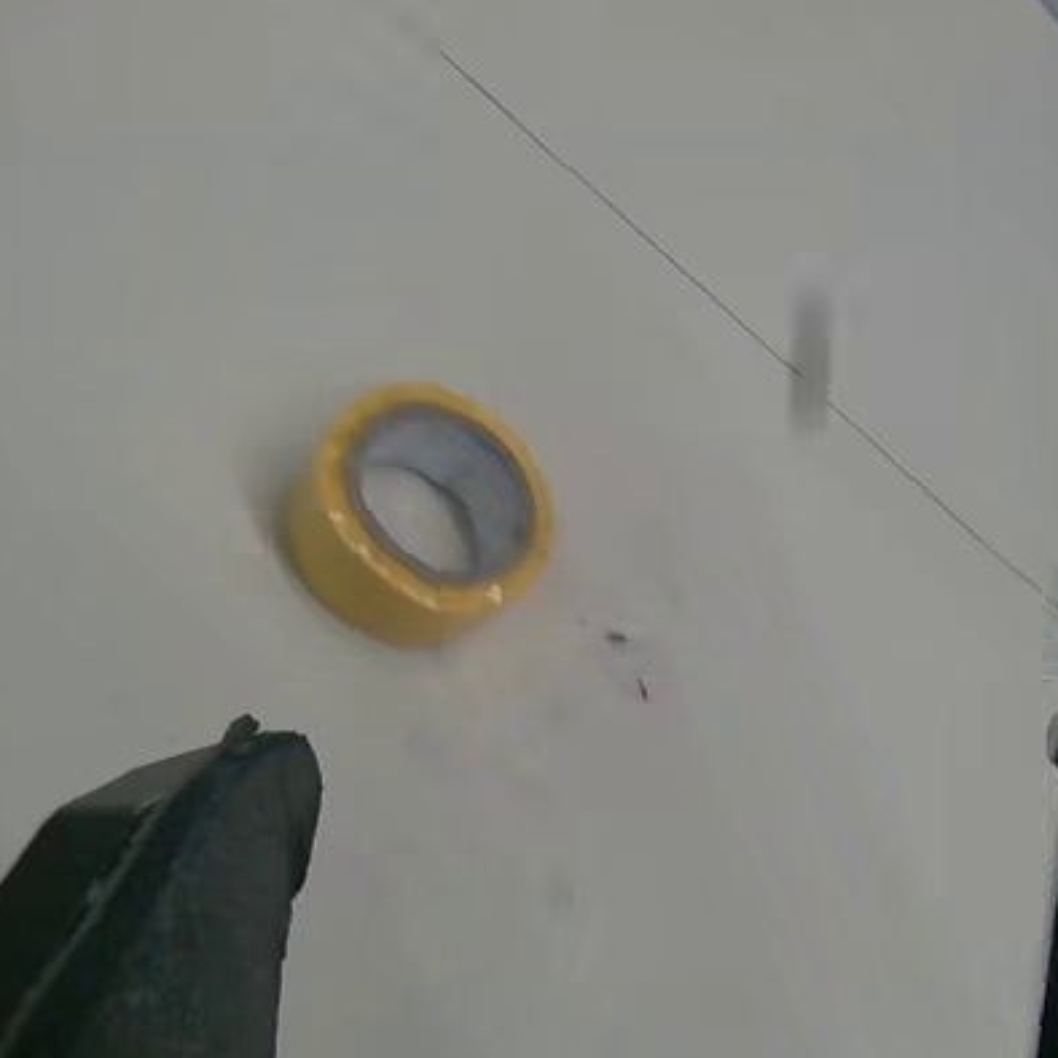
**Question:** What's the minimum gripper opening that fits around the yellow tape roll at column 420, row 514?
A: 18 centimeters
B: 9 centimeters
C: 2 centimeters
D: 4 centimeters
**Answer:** D: 4 centimeters

